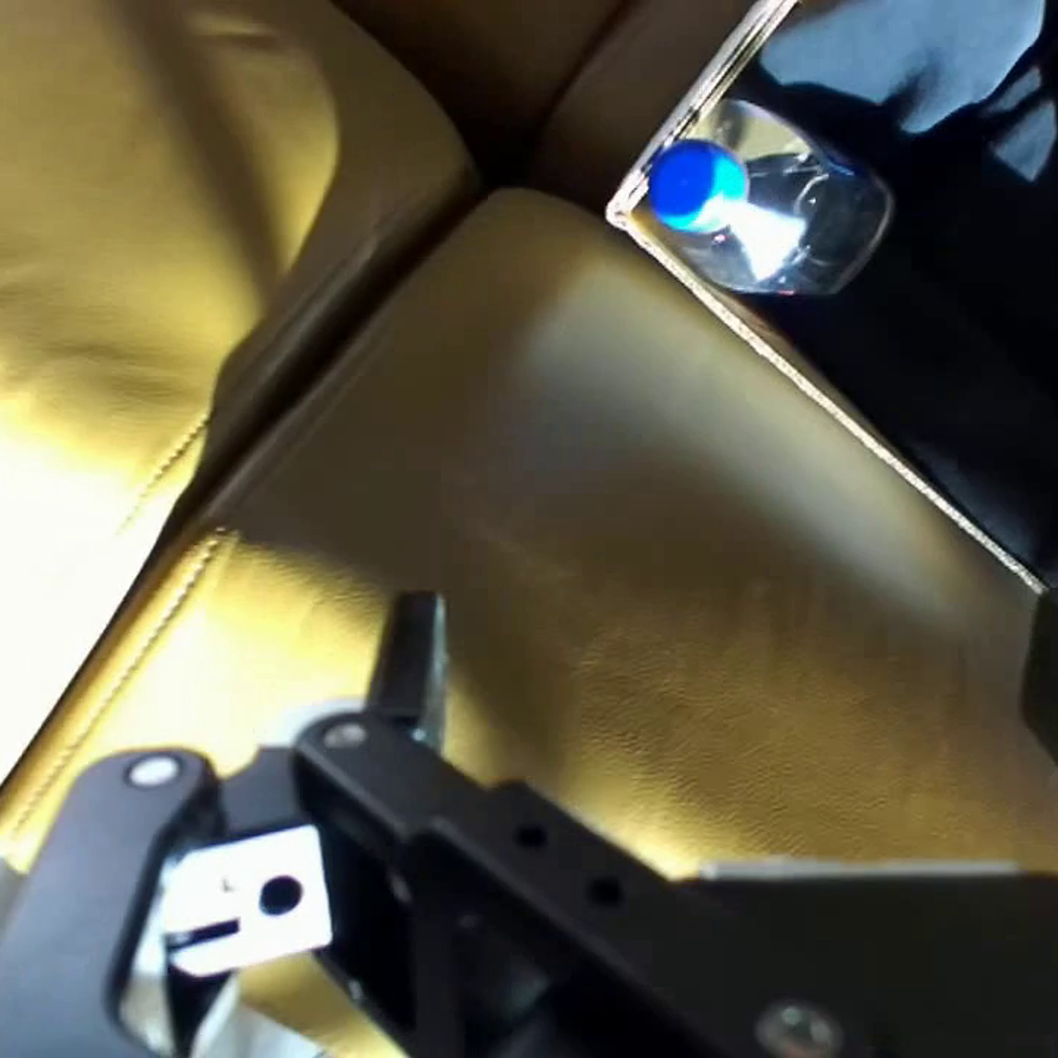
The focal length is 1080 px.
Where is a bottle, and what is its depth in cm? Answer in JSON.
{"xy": [773, 210], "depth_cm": 41.8}
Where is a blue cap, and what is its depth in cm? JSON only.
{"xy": [701, 181], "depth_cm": 38.5}
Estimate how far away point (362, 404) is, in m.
0.352
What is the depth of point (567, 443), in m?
0.391
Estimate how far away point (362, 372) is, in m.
0.363
